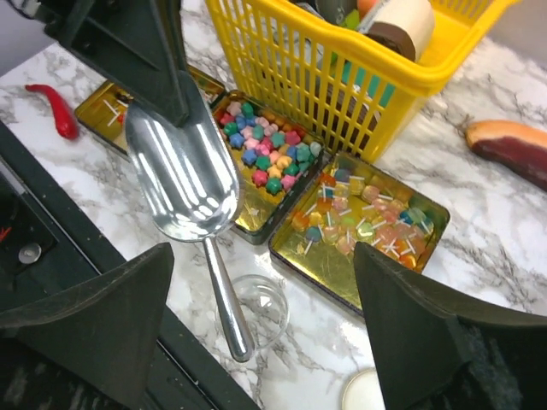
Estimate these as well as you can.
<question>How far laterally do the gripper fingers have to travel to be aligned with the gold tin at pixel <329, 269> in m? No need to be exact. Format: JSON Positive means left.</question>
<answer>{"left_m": -0.08}</answer>
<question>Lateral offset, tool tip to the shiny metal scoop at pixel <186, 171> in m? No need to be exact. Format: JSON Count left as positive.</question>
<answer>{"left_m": 0.05}</answer>
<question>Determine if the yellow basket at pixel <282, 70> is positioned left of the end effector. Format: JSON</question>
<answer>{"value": false}</answer>
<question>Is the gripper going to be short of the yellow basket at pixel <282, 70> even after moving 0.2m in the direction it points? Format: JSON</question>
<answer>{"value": true}</answer>
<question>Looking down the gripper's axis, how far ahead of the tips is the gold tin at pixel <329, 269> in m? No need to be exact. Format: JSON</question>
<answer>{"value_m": 0.14}</answer>
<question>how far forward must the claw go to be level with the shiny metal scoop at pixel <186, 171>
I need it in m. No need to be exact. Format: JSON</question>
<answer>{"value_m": 0.07}</answer>
